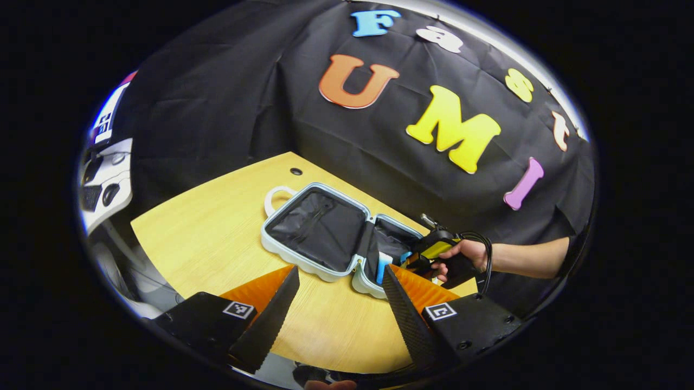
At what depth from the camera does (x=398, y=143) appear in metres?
0.626

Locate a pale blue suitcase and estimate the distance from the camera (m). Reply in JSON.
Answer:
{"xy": [301, 263], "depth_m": 0.350}

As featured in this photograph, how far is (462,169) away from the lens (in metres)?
0.577

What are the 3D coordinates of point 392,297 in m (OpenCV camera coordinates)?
(0.034, 0.087, 0.106)

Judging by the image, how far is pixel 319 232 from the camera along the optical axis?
0.430m

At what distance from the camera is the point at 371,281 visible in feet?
1.166

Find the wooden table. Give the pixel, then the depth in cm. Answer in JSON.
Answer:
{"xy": [217, 244], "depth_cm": 31.0}

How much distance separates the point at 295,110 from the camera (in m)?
0.678

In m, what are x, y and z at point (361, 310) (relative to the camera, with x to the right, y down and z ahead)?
(0.038, 0.327, 0.342)

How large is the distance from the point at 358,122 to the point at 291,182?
1.249 ft

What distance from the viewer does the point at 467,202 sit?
2.061 ft

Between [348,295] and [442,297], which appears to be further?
[348,295]

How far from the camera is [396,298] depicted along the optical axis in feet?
0.324

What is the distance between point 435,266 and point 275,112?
0.927 meters

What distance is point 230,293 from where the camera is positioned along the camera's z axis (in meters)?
0.077

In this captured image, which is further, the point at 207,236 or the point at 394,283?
the point at 207,236

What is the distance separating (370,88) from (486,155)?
1.841 feet

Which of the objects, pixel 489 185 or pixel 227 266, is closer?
pixel 227 266

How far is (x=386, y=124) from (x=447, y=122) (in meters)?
0.247
